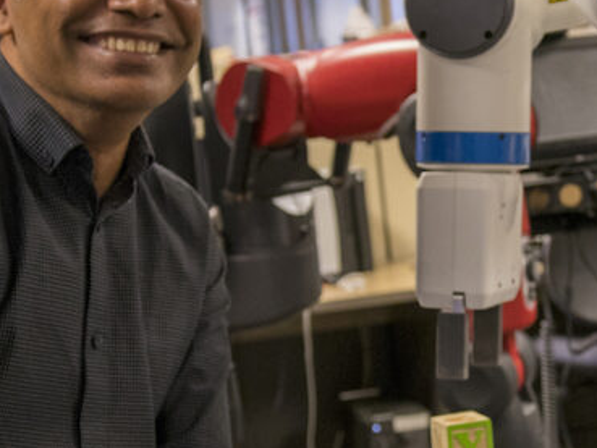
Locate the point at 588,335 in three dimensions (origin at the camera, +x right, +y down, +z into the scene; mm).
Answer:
(785, 303, 3685)

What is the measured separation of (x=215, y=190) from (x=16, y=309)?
1.98m

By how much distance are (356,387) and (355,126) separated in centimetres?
238

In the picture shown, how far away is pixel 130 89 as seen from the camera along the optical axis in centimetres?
123

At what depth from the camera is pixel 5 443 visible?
3.91ft

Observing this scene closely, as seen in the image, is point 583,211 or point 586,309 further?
point 586,309

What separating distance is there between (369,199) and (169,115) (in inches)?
63.9

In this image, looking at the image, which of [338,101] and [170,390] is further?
[338,101]

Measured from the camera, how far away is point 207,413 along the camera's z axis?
1.39 m

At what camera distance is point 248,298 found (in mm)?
2085

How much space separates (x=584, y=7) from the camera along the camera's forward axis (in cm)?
117

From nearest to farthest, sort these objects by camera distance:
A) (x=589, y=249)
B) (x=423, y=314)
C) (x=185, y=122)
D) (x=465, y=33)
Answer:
(x=465, y=33) → (x=185, y=122) → (x=589, y=249) → (x=423, y=314)

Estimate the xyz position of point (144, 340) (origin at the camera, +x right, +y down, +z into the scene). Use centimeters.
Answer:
(-14, 11, 131)

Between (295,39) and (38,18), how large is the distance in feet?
47.0

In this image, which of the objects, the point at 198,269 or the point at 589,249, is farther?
the point at 589,249

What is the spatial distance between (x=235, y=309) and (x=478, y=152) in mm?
962

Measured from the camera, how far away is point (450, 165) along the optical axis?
1191 millimetres

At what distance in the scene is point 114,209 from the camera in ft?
4.24

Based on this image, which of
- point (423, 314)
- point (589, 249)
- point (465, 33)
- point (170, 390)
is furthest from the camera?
point (423, 314)

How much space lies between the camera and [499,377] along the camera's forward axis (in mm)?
1938

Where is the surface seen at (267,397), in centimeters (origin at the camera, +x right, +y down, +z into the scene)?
(-9, 51, 406)

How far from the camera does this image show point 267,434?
405 cm

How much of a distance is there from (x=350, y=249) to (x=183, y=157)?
1.49m
